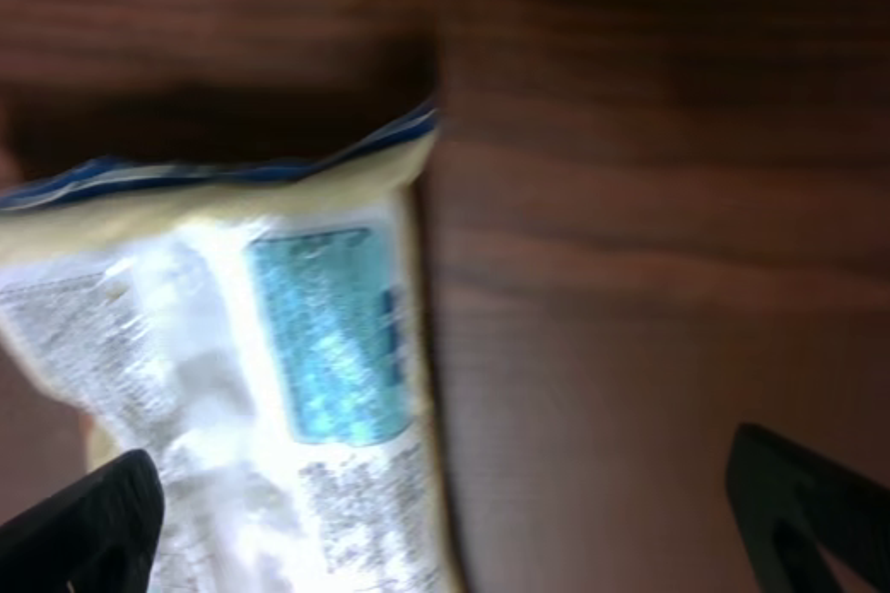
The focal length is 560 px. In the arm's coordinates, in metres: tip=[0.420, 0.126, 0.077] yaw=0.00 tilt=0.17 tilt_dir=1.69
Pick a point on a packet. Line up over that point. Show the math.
Packet: at (192, 293)
Spot straight below the gripper: (435, 323)
Error right in the picture ≈ -0.061 m
Error up in the picture ≈ 0.019 m
Picture right, in the arm's axes = (cos(yaw), sin(yaw)) = (cos(0.00), sin(0.00)) = (1.000, 0.000)
Picture up, in the arm's axes = (-sin(yaw), cos(yaw)) = (0.000, 1.000)
Move = error right × picture right + error up × picture up = -0.061 × (1.000, 0.000) + 0.019 × (0.000, 1.000) = (-0.061, 0.019) m
Target = tip + move = (0.420, 0.126) + (-0.061, 0.019) = (0.359, 0.145) m
Distance to move = √((-0.061)² + 0.019²) = 0.064 m
Lined up before moving (within 0.02 m)? 0.064 ≥ 0.02, so no
